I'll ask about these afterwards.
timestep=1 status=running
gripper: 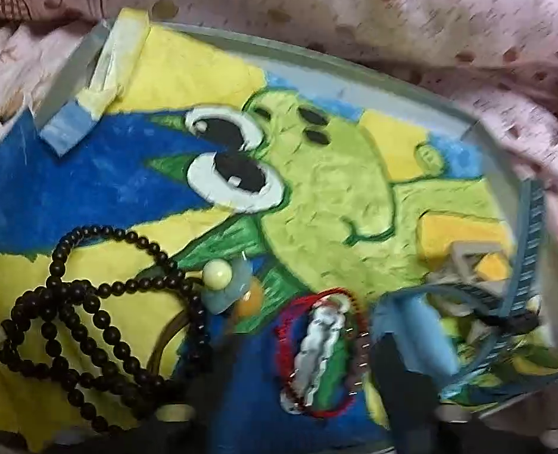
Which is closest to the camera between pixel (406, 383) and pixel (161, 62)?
Pixel (406, 383).

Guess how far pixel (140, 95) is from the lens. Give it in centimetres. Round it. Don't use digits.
Twenty-one centimetres.

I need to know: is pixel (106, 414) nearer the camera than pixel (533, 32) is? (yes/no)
Yes.

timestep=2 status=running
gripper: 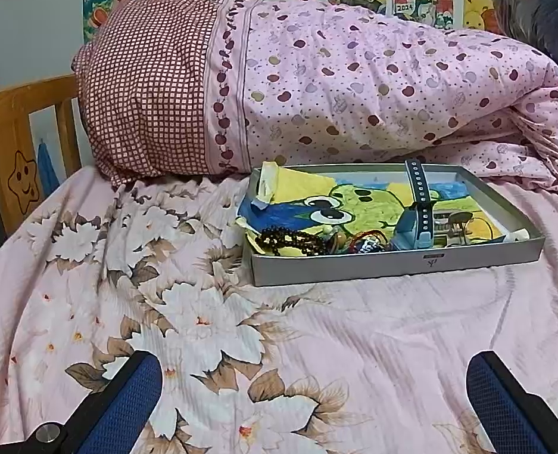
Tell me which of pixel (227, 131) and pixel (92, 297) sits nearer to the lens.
Pixel (92, 297).

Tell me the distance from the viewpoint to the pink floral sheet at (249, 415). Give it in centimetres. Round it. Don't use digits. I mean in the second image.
Twenty-one centimetres.

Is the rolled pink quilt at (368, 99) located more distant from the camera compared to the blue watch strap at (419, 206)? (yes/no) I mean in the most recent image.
Yes.

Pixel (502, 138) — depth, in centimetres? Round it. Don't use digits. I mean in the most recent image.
Fifty-nine centimetres.

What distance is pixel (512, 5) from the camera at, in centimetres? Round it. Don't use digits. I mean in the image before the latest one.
Twenty centimetres.

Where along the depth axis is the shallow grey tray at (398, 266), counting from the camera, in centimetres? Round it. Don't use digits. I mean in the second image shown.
Thirty-five centimetres.

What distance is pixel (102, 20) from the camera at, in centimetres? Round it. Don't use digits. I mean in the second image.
One hundred one centimetres.

